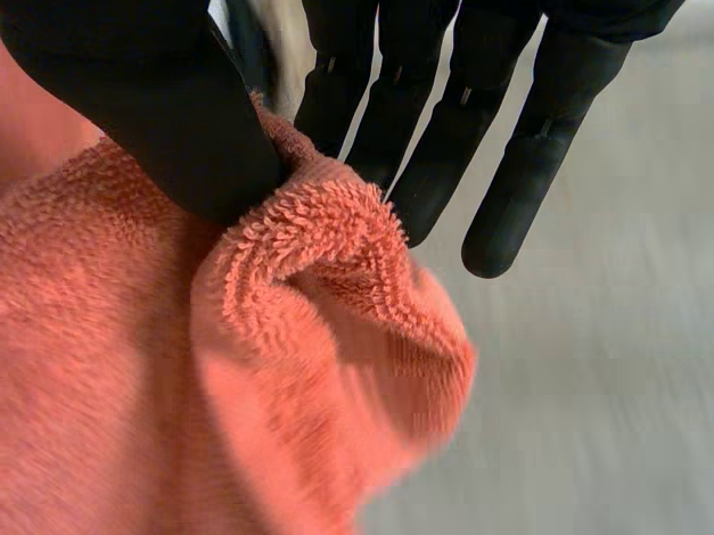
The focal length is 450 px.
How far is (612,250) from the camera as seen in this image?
0.613 meters

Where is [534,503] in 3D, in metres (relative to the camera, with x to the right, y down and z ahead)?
(0.197, 0.263, 0.500)

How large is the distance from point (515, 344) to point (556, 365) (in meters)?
0.054

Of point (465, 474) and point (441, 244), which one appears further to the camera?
point (441, 244)

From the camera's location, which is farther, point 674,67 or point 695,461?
point 674,67

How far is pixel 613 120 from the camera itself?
70.9cm

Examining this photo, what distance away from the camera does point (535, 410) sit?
1.779 feet

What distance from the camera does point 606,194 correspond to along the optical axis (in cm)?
65.2

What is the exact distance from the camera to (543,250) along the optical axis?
0.631 metres

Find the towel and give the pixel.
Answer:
(162, 393)

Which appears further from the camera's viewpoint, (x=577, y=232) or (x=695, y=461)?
(x=577, y=232)

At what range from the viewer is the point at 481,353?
1.917 ft

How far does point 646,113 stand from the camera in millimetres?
702

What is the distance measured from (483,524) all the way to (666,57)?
2.545ft

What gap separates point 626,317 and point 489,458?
0.823 feet

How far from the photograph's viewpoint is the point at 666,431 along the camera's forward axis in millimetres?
508

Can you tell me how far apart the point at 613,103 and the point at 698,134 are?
129mm

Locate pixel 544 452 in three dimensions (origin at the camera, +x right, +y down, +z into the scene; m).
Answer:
(0.217, 0.214, 0.521)
